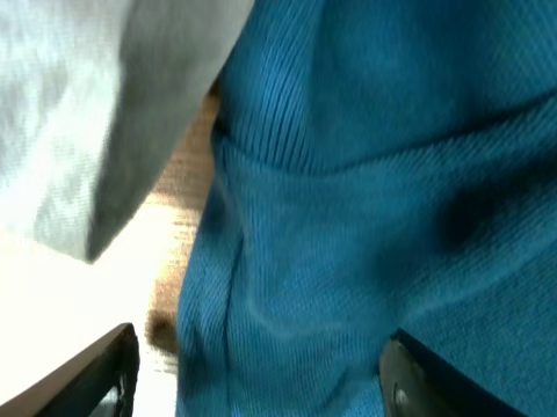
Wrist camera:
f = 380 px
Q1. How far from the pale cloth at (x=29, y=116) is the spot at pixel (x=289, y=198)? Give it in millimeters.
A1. about 51 mm

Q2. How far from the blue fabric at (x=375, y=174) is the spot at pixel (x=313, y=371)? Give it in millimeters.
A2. about 55 mm

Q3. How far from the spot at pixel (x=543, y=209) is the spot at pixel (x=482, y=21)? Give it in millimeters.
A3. about 43 mm

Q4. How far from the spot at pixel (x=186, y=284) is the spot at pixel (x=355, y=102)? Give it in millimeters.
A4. about 63 mm

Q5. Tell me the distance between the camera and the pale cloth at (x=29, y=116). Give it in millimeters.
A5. about 44 mm

